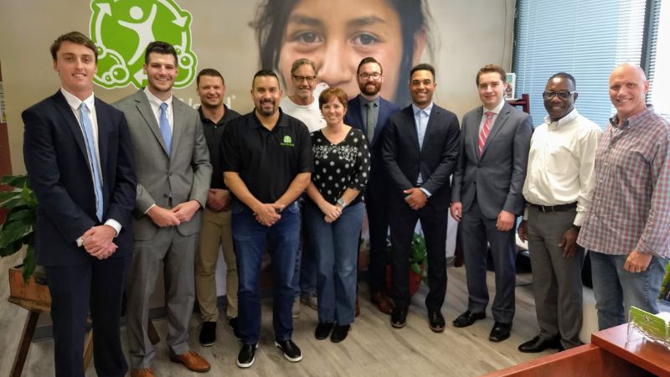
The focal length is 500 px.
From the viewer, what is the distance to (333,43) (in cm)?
386

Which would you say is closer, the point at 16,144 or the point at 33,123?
the point at 33,123

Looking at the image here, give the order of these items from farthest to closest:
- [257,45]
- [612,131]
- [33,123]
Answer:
[257,45] > [612,131] > [33,123]

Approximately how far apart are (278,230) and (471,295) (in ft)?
5.00

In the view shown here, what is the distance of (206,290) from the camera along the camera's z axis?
3.19 m

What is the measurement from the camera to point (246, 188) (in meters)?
2.70

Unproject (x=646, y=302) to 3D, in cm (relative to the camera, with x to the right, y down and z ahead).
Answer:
(150, 55, 239)

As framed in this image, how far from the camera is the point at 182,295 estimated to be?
2.74m

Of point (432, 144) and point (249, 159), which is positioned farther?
point (432, 144)

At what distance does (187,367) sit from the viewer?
2818 millimetres

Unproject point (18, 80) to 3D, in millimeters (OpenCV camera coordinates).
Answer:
(-1858, -631, 2916)

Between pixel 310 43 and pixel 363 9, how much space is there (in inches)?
22.3

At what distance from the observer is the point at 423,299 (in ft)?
12.6

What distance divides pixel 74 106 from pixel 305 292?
215 cm

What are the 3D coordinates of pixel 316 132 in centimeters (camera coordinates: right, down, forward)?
(-11, -33, 297)

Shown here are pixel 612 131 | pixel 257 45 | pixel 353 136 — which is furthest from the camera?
pixel 257 45

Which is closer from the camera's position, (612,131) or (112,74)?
(612,131)

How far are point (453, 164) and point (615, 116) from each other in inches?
38.6

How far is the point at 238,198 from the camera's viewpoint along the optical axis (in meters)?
2.72

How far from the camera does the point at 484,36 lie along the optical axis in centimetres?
459

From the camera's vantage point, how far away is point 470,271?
11.2 feet

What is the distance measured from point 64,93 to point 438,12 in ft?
10.5

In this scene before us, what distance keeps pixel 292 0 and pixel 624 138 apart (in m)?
2.41
